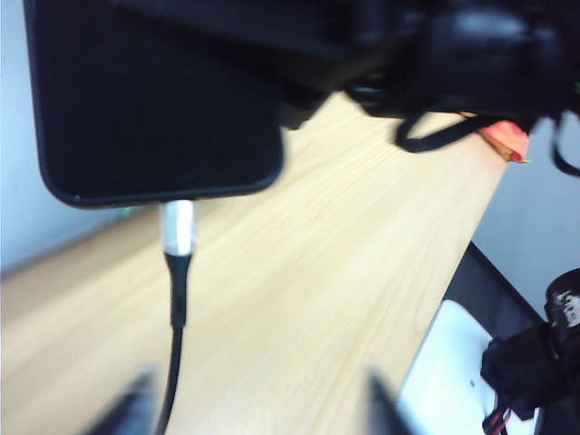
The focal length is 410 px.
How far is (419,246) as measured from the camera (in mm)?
423

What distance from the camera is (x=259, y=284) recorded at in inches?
10.95

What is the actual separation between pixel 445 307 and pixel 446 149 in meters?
0.31

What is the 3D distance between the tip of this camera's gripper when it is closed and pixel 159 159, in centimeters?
7.8

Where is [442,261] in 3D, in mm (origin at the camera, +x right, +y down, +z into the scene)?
(152, 45, 432)

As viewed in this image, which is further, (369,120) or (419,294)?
(369,120)

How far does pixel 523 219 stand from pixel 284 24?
1.89m

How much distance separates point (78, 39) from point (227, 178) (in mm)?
65

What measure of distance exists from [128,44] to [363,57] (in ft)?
0.26

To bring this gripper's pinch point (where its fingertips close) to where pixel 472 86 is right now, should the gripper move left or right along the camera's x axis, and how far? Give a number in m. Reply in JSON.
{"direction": "right", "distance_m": 0.080}

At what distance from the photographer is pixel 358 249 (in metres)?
0.36

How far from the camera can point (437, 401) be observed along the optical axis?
31.2cm

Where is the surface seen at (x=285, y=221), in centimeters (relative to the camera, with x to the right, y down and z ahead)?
(-0.9, 0.2, 32.8)

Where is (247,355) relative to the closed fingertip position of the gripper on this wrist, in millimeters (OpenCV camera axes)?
(-20, 43, 149)

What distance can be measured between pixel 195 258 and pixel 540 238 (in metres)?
1.85

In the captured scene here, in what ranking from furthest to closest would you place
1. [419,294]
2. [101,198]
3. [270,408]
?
[419,294]
[270,408]
[101,198]

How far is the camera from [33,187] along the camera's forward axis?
0.21 m

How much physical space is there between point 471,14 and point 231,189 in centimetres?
11.3

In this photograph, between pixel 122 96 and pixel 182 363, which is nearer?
pixel 122 96

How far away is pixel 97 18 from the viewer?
0.14 m

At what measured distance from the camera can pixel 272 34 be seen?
5.46 inches

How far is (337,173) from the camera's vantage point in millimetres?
411

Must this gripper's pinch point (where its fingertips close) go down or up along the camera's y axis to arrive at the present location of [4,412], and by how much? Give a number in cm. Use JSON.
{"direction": "down", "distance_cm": 4.2}

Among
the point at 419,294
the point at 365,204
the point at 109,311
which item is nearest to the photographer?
the point at 109,311

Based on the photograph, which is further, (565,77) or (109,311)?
(109,311)

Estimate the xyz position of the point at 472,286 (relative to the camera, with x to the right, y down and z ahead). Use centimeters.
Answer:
(76.9, 30.0, 181.7)

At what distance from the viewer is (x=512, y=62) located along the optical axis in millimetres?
166
